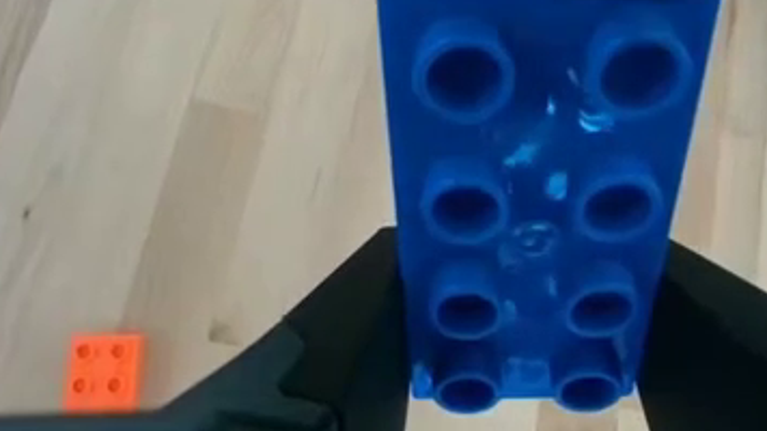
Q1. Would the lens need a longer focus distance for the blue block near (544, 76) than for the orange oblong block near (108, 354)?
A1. No.

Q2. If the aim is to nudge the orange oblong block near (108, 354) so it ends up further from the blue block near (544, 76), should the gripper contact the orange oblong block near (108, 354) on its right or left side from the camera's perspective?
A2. Right.

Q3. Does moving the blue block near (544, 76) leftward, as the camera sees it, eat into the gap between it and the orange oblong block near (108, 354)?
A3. Yes.

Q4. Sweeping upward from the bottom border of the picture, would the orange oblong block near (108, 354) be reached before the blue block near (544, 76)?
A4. Yes.

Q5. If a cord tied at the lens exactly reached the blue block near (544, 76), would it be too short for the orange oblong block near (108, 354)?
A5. Yes.

